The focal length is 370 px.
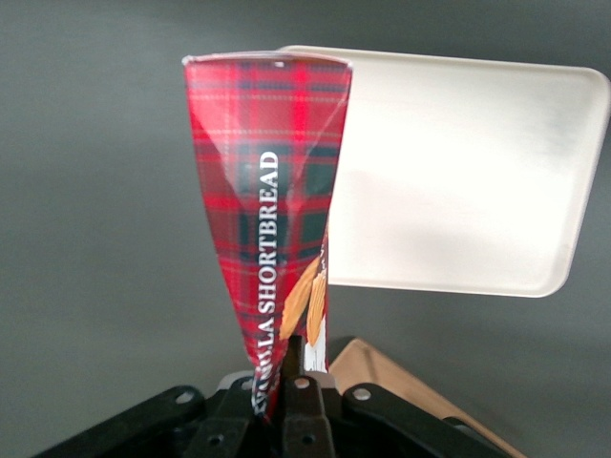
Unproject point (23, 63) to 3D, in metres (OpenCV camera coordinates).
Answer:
(-0.311, -0.187, 0.404)

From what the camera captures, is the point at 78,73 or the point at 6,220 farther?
the point at 6,220

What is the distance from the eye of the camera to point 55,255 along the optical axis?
0.456 metres

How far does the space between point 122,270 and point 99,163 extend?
0.132 m

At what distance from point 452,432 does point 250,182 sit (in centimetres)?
8.0

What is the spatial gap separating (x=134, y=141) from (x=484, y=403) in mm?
558

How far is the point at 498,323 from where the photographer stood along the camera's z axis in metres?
0.473

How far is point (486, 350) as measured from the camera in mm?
482

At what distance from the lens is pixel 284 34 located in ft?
1.297

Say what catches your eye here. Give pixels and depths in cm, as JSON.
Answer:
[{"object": "tray", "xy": [467, 172], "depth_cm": 42.7}, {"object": "red cookie box", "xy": [270, 205], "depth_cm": 8.8}]

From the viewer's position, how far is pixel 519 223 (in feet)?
1.448

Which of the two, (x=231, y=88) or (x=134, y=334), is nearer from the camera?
(x=231, y=88)

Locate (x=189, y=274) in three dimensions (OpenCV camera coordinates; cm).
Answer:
(-14.8, 5.0, 46.0)

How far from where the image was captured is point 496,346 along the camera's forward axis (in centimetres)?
48.0

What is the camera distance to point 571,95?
407mm

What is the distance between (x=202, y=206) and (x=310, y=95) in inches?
14.90

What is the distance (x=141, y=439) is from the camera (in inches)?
3.66
